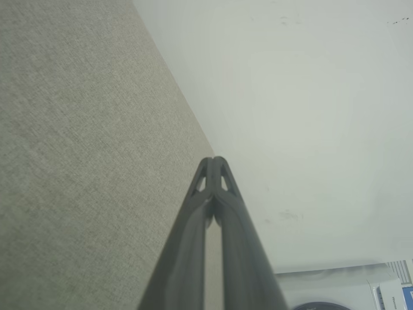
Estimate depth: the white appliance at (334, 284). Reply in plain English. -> The white appliance at (334, 284) sits 1004 mm from the camera.
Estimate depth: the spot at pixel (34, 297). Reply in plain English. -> The spot at pixel (34, 297) sits 135 mm from the camera.
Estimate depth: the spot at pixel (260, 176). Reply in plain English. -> The spot at pixel (260, 176) sits 770 mm from the camera.
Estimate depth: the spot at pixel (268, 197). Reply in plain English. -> The spot at pixel (268, 197) sits 831 mm from the camera.
